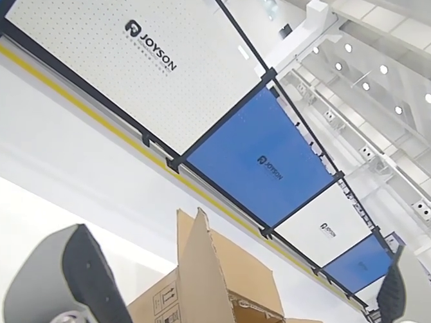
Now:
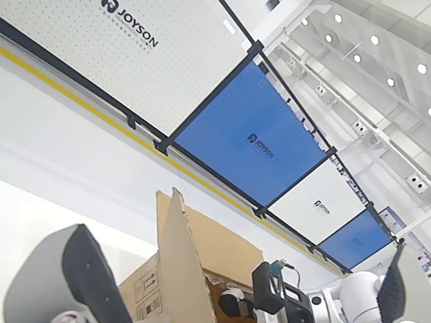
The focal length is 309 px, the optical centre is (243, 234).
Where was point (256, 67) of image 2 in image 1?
[268, 91]
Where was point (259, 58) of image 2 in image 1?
[271, 83]
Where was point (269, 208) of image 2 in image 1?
[276, 229]
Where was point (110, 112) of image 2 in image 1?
[126, 129]
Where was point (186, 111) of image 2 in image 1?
[199, 132]
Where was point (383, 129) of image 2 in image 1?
[390, 155]
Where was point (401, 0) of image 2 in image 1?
[410, 32]
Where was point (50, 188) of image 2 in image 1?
[65, 200]
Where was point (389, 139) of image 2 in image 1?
[396, 165]
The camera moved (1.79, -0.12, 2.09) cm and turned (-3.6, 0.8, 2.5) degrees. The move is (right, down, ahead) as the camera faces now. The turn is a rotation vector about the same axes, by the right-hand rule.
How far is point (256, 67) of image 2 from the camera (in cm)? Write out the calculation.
In image 1: (268, 91)
Lens distortion: small
With the camera's turn undone = (268, 91) rotated by (3.6, -0.8, -2.5) degrees = (258, 66)
Shift in x = 258 - 256 = 2 px, too small to triangulate
Depth ≈ 243.4 cm
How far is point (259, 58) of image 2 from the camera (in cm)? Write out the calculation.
In image 1: (271, 83)
Lens distortion: small
With the camera's turn undone = (271, 83) rotated by (3.6, -0.8, -2.5) degrees = (260, 57)
Shift in x = 260 - 259 = 1 px, too small to triangulate
Depth ≈ 239.6 cm
